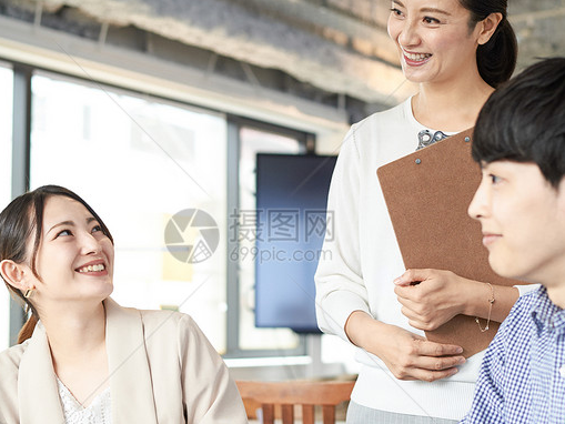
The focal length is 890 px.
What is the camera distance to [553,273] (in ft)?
3.14

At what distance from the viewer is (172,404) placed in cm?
158

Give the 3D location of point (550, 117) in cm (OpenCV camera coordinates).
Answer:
(28, -10, 93)

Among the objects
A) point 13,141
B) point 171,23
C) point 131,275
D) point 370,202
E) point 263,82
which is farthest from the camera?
point 263,82

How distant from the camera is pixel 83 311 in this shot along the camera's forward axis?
1.72 meters

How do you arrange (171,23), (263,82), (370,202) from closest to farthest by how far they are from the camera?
(370,202) < (171,23) < (263,82)

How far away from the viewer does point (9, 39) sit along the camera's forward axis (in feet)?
12.0

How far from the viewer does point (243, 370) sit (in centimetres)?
308

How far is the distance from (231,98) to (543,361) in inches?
95.8

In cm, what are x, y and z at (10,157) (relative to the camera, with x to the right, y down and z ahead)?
(-107, -22, 348)

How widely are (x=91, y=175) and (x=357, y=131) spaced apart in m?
0.59

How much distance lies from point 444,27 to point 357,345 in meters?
0.51

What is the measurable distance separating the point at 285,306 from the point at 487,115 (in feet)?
3.76

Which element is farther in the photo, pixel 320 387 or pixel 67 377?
pixel 320 387

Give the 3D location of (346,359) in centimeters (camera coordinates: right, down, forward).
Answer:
(36, 82, 497)

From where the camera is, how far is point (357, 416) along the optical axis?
1.43 meters

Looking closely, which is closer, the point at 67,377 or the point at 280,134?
the point at 67,377

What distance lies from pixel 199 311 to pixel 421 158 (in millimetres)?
630

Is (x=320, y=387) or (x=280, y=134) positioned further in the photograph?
(x=280, y=134)

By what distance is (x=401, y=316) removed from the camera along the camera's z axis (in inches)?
55.0

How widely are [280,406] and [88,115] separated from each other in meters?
0.97

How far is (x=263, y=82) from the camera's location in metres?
5.13

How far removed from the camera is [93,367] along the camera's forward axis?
168cm
